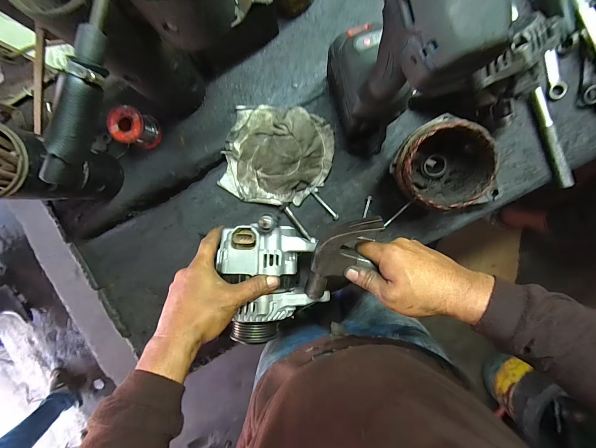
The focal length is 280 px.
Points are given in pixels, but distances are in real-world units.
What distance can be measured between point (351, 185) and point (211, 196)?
23.1 centimetres

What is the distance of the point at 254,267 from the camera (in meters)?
0.359

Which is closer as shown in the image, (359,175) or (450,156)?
(450,156)

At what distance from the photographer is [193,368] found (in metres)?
0.507

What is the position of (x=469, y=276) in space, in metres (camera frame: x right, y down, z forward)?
(0.181, 0.056, 0.298)

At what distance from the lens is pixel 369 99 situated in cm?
31.9

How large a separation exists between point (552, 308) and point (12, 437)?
1848 millimetres

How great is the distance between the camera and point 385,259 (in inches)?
12.84

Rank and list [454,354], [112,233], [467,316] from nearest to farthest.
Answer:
[467,316], [112,233], [454,354]

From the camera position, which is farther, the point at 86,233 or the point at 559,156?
the point at 86,233

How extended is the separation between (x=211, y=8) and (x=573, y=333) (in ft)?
1.417

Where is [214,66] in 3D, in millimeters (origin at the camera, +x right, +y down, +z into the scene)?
(-126, -238, 425)

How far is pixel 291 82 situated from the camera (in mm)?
436

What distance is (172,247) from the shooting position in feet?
1.579

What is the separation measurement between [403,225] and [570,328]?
0.235 m

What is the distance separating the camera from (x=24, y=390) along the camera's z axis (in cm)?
195.6

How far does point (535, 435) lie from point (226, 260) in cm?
120.9

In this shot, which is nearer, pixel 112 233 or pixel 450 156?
pixel 450 156

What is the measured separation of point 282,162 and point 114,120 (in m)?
0.249

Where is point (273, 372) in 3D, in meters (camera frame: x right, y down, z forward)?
(-0.040, 0.248, 0.469)

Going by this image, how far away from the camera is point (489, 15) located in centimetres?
15.5

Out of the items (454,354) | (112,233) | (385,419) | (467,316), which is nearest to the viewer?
(385,419)

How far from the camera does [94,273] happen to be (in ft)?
1.555
